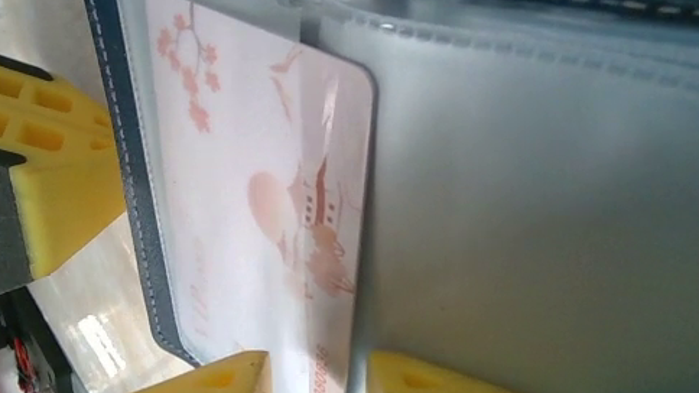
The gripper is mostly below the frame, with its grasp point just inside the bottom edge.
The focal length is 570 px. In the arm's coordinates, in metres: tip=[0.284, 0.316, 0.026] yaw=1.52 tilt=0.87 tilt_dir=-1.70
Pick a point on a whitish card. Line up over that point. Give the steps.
Whitish card: at (267, 244)
Spot straight below the gripper: (345, 362)
Gap right in the image ≈ -0.019 m
Gap up in the image ≈ 0.015 m
Image right, in the arm's axes = (cos(yaw), sin(yaw)) = (cos(1.52), sin(1.52)) = (0.051, 0.999)
Image up, in the arm's axes = (-sin(yaw), cos(yaw)) = (-0.999, 0.051)
Move = gap right · image right + gap up · image up = -0.019 · (0.051, 0.999) + 0.015 · (-0.999, 0.051) = (-0.016, -0.018) m
New position = tip + move = (0.284, 0.316) + (-0.016, -0.018) = (0.268, 0.298) m
Distance to move = √((-0.016)² + (-0.018)²) = 0.024 m
Lined up already (within 0.02 m)? 0.024 ≥ 0.02, so no
